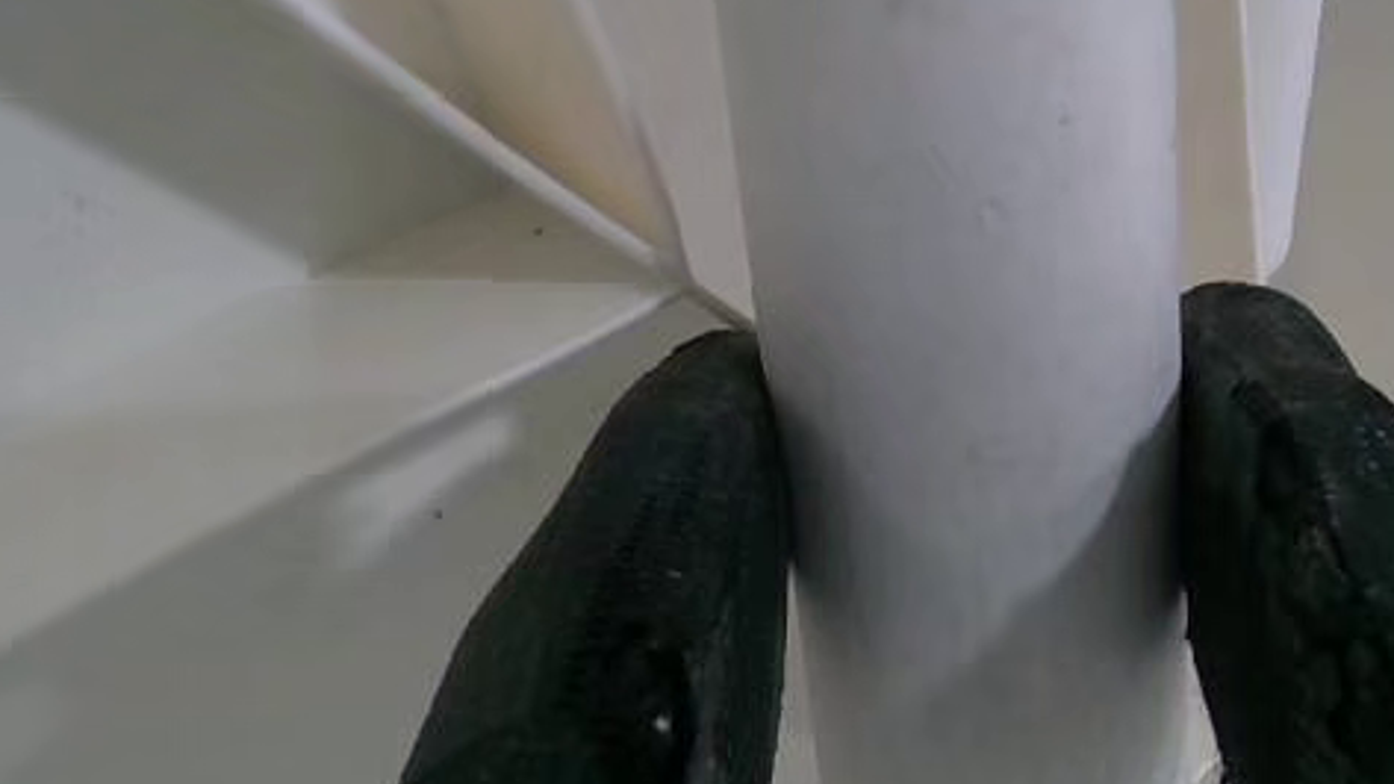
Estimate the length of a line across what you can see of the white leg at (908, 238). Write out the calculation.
Real size ~ 3.0 cm
Edges: (745, 242), (1175, 232)
Apparent size = sqrt((1175 - 745)**2 + (242 - 232)**2) = 430 px
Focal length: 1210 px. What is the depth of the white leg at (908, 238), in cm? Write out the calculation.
Distance = focal length * real size / apparent size = 1210 * 3.0 / 430 = 8.4 cm
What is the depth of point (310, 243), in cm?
11.7
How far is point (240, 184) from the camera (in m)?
0.113
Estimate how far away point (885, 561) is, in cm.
8.6
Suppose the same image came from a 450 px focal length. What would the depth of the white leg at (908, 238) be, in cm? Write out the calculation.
Distance = focal length * real size / apparent size = 450 * 3.0 / 430 = 3.1 cm
